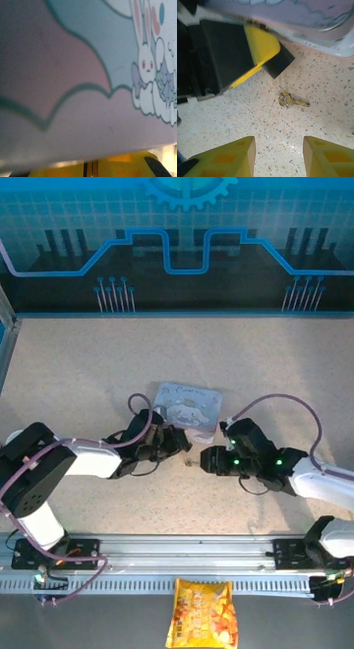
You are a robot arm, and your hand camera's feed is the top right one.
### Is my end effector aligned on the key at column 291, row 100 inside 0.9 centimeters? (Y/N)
N

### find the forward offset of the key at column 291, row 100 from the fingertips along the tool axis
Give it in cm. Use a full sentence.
The approach depth from the fingertips to the key at column 291, row 100 is about 7.9 centimeters.

